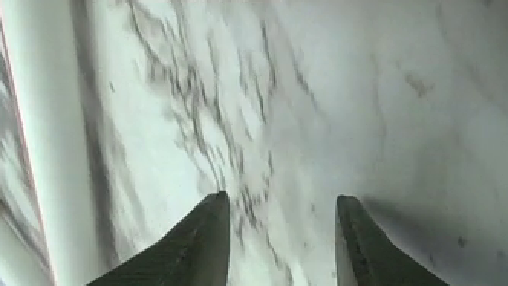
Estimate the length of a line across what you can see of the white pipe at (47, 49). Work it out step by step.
True size: about 2.4 cm
Edge pixels: (8, 58), (76, 44)
Size in the image = sqrt((76 - 8)^2 + (58 - 44)^2) = 69 px
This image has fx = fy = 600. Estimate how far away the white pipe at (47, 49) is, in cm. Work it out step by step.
Distance = focal length * true size / size in the image = 600 * 2.4 / 69 = 20.9 cm
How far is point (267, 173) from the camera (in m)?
0.178
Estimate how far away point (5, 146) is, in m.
0.383
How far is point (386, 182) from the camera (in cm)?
14.4
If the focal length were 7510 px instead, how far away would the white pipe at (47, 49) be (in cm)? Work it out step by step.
Distance = focal length * true size / size in the image = 7510 * 2.4 / 69 = 261.2 cm
